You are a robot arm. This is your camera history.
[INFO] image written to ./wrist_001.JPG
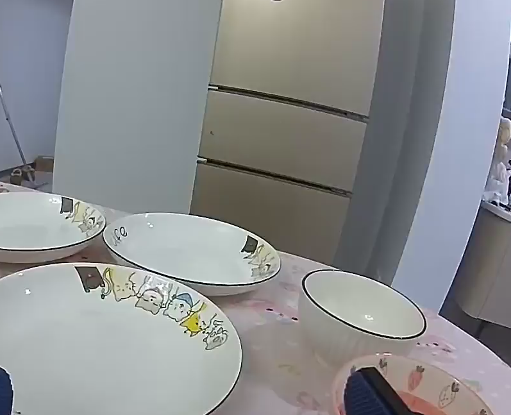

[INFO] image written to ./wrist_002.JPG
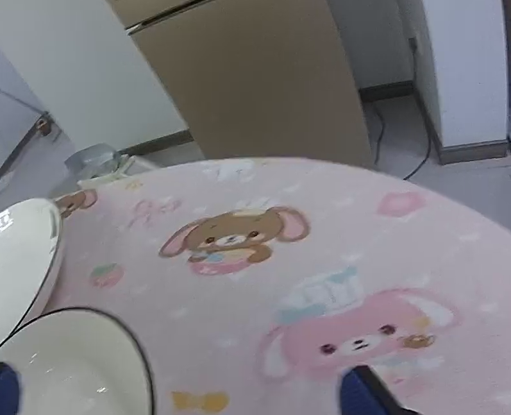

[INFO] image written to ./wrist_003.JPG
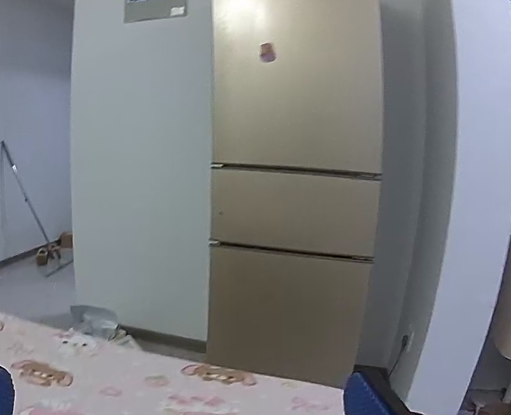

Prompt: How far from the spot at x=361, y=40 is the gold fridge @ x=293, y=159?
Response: The distance is about 0.429 m.

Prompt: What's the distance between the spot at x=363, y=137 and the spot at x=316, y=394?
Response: 0.839 m

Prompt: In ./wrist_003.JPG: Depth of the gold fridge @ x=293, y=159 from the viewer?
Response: Depth: 1.179 m.

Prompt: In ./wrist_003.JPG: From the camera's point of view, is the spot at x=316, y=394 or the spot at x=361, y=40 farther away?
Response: The spot at x=361, y=40 is farther.

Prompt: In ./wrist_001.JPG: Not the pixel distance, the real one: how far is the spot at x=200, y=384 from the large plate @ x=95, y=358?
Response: roughly 0.080 m

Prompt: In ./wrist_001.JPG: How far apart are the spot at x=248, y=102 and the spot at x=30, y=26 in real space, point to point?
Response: Best guess: 2.766 m.

